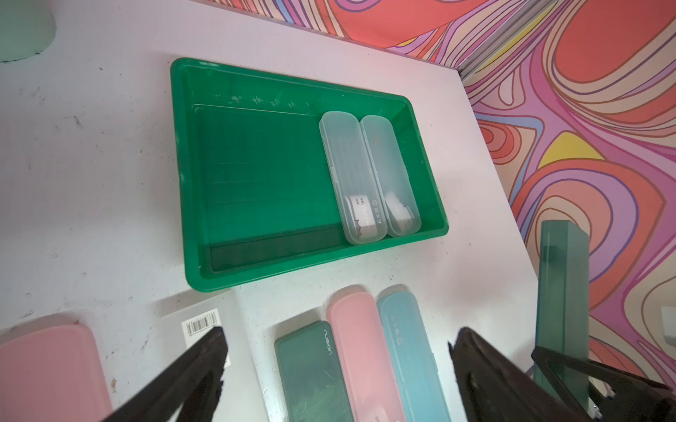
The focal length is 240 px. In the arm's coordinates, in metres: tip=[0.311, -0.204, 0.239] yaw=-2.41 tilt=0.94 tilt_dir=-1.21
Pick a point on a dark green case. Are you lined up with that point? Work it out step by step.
Dark green case: pixel (313, 383)
Going straight down, the gripper lands at: (254, 319)
Gap right in the picture ≈ 0.070 m
Gap up in the picture ≈ -0.063 m
Picture right, in the arm's axes = (cos(yaw), sin(yaw)) = (cos(-2.41), sin(-2.41)) = (-0.744, -0.668)
Picture up, in the arm's axes = (-sin(yaw), cos(yaw)) = (0.668, -0.744)
Move = gap right × picture right + gap up × picture up = 0.070 × (-0.744, -0.668) + (-0.063) × (0.668, -0.744) = (-0.094, 0.000) m
Goal = tip + move = (0.311, -0.204) + (-0.094, 0.000) = (0.217, -0.204) m
Distance to move = √((-0.094)² + 0.000²) = 0.094 m
Lined up (within 0.02 m)? 0.094 ≥ 0.02, so no
